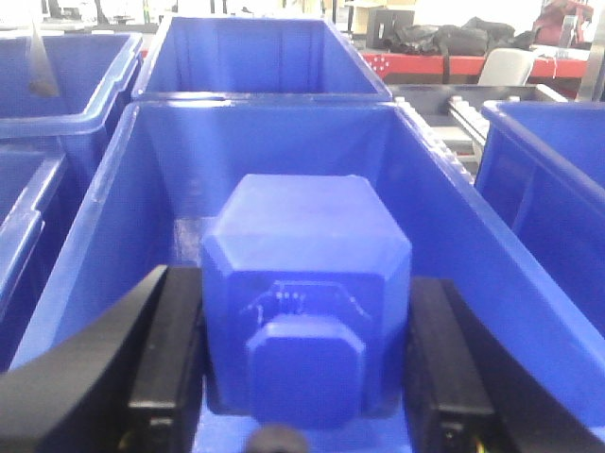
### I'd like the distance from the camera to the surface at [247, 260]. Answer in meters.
0.086

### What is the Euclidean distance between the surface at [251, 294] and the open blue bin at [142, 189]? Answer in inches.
18.5

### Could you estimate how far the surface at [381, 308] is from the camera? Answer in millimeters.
87

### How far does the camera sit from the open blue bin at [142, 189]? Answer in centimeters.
52.7

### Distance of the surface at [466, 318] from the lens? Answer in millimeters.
92

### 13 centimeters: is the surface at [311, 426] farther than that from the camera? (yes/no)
No

